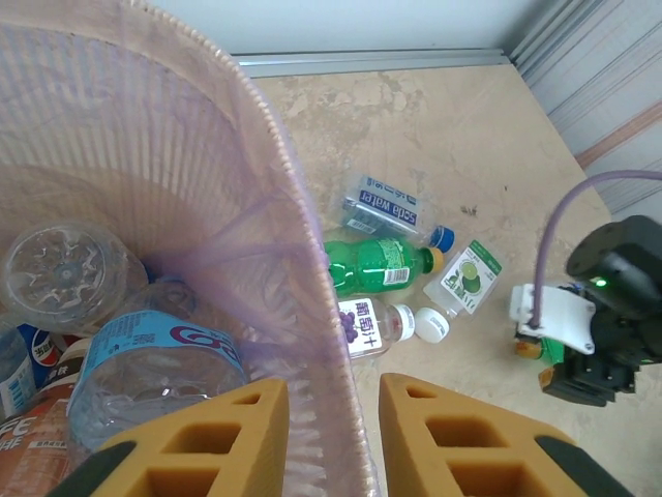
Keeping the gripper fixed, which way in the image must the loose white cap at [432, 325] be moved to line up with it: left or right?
Left
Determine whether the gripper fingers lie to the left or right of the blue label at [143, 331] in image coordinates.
Right
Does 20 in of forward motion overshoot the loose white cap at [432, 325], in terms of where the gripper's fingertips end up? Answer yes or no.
Yes
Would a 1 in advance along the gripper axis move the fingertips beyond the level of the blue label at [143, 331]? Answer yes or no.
No
